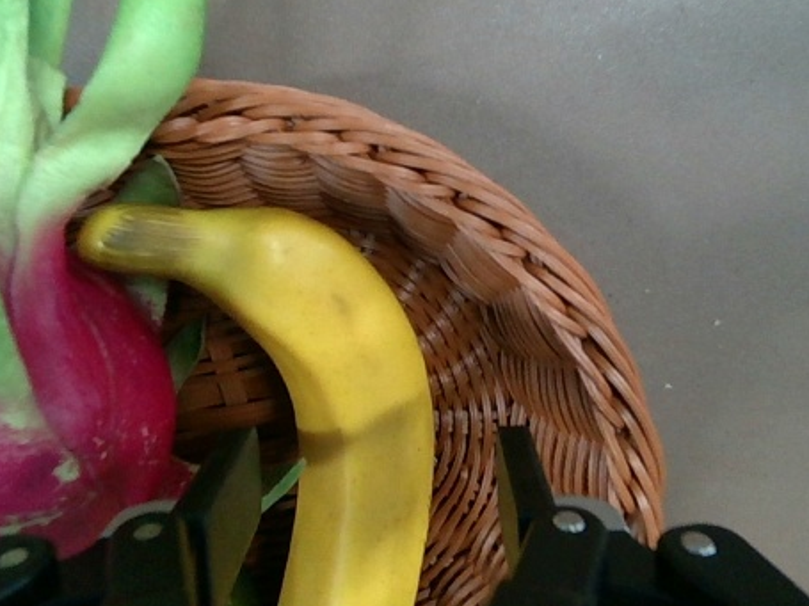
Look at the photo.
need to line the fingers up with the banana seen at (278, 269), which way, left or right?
Left
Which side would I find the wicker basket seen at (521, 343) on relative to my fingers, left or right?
Right
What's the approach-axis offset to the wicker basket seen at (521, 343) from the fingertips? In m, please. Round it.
0.05 m
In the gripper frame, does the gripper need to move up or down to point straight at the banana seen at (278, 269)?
Up
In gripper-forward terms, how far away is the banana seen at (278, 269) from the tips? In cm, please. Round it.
2 cm
